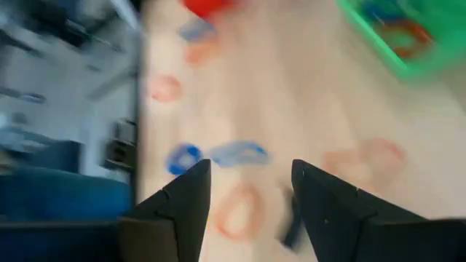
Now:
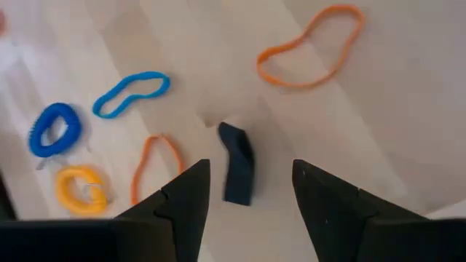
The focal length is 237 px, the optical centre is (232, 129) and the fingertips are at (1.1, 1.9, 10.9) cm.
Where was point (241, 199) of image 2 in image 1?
[288, 242]
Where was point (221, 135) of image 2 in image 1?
[286, 196]
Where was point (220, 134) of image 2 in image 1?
[286, 195]
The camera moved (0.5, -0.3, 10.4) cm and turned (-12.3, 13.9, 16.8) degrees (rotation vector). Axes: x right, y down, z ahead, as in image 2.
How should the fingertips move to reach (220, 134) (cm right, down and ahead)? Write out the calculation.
Match in image 1: (286, 195)
Lens distortion: small, but the parallax is too slight for a reliable depth
Depth by eye ≈ 16.6 cm
Right of the camera = (x - centre x) × depth / focal length = (220 - 232) × 16.6 / 237 = -0.8 cm
Down from the camera = (y - centre y) × depth / focal length = (134 - 129) × 16.6 / 237 = 0.4 cm
Offset = (right, down, depth) - fingertips = (-0.8, 0.4, 16.6) - (1.1, 1.9, 10.9) = (-1.9, -1.5, 5.7) cm
Between the fingers? no
